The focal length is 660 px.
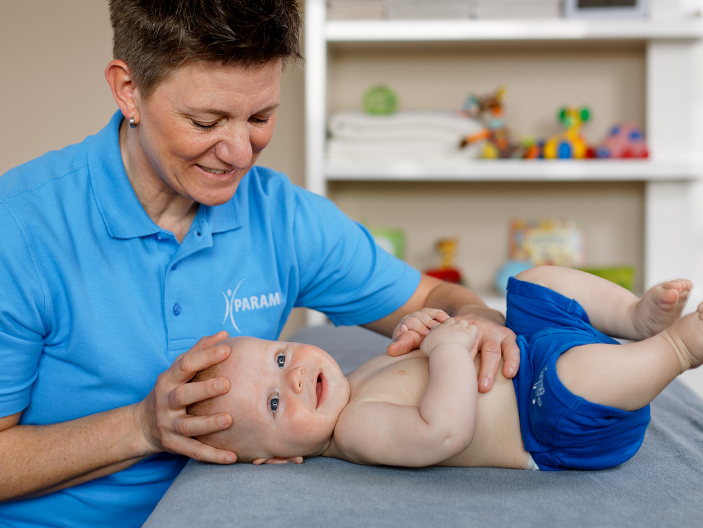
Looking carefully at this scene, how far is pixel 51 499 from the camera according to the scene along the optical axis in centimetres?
113

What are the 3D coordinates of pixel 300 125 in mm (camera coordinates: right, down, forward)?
(-200, -538, 2576)

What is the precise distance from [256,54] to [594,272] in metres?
1.61

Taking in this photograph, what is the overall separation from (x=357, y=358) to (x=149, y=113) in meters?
0.77

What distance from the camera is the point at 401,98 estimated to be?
2.53 metres

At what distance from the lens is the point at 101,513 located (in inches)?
45.8

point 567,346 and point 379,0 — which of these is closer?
point 567,346

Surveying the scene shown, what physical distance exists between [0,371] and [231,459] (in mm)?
378

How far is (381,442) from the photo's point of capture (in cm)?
100

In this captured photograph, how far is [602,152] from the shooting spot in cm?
226

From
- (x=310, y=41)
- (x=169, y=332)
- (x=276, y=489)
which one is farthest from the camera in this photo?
(x=310, y=41)

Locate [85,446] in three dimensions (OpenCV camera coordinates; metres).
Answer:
(-0.41, 0.28, 1.03)

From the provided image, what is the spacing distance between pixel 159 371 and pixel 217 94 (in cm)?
49

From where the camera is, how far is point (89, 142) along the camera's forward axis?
3.93 feet

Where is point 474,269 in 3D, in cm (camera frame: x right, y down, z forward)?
(48, 2, 259)

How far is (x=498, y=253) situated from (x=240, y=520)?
1917 millimetres

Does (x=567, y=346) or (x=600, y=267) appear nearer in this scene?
(x=567, y=346)

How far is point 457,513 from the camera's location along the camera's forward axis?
0.84 m

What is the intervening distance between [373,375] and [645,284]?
5.27 feet

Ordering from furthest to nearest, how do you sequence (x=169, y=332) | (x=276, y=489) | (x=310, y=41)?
(x=310, y=41) → (x=169, y=332) → (x=276, y=489)

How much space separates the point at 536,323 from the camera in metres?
1.13

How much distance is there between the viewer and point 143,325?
1.13 m
